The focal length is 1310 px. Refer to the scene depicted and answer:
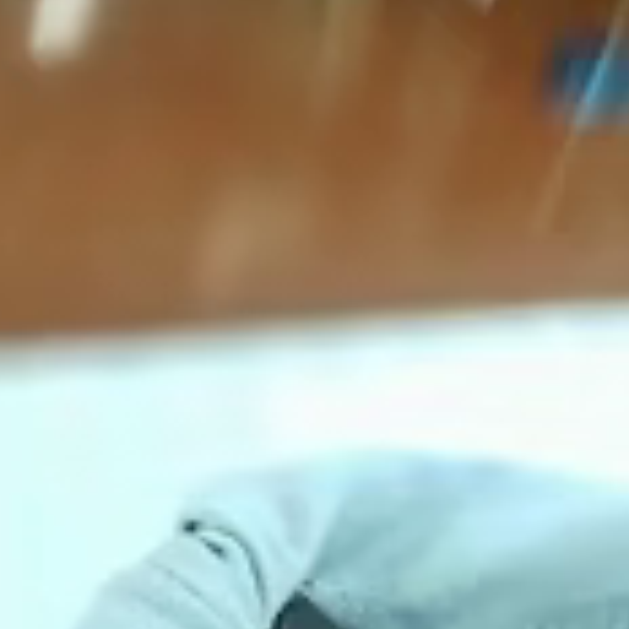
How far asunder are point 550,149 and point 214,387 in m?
0.44

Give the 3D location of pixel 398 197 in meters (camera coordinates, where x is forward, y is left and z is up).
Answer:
(1.114, -0.070, 0.098)

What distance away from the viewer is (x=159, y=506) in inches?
32.96

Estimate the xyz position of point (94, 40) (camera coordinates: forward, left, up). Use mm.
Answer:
(1206, 200, 249)

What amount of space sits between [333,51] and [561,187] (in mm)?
258

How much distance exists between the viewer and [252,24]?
1.27m

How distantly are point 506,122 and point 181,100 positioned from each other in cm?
29.8

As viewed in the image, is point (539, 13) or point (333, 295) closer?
point (333, 295)

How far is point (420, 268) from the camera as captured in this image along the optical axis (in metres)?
1.05

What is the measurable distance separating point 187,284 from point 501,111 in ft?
1.29

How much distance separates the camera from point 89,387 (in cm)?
90.4

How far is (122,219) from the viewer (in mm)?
1036

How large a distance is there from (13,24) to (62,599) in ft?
2.05

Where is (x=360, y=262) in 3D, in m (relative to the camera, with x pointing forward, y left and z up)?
(1.047, -0.036, 0.041)

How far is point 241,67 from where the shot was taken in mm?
1214

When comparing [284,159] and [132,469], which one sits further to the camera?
[284,159]

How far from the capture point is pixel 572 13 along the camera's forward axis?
1.38m

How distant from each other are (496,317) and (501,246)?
8.6 cm

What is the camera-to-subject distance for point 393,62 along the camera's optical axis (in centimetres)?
125.9

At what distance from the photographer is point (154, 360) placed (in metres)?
0.93
